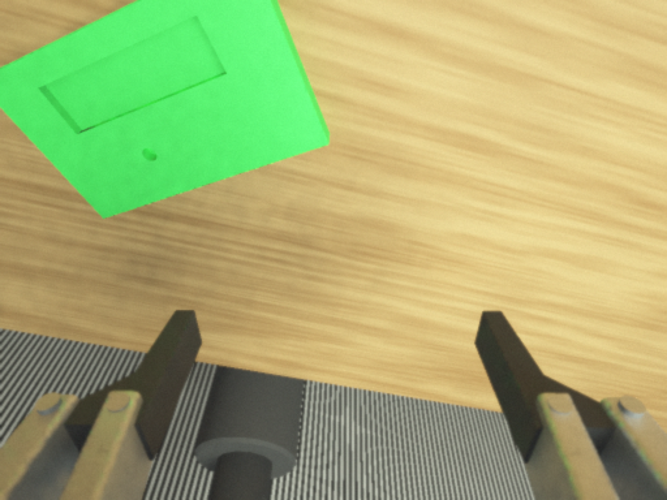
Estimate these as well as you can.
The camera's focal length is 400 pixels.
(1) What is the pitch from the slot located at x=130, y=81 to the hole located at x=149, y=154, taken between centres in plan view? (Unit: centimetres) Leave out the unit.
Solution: 2.9
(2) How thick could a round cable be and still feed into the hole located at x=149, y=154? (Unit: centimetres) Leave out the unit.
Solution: 0.6
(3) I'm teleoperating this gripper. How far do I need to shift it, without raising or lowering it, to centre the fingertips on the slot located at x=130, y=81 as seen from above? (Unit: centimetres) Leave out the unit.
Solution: 8.9
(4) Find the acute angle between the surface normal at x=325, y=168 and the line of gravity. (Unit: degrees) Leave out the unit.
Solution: 0
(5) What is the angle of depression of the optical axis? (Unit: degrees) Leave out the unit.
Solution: 49
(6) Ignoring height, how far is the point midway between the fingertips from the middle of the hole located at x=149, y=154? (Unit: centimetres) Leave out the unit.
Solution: 8.1
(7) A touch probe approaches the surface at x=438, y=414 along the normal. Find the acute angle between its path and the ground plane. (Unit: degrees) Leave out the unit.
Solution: 0
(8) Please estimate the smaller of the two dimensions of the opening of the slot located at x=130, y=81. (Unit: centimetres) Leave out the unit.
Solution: 1.9
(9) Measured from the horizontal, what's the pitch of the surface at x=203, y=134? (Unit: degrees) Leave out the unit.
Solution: 0
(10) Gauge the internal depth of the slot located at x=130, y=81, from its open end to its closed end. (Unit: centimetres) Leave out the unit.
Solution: 0.4
